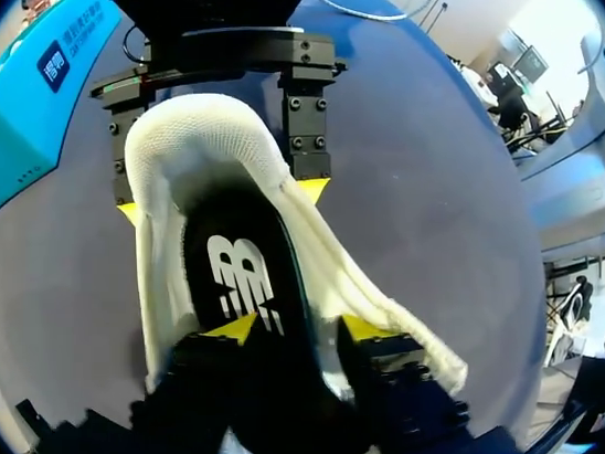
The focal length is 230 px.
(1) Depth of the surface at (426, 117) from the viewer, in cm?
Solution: 23.6
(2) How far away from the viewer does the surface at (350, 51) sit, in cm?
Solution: 24.3
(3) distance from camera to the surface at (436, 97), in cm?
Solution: 25.6
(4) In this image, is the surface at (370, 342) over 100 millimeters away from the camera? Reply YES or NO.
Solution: NO
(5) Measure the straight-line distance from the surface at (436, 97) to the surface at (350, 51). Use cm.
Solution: 13.7
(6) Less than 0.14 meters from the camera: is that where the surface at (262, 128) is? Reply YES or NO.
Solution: YES
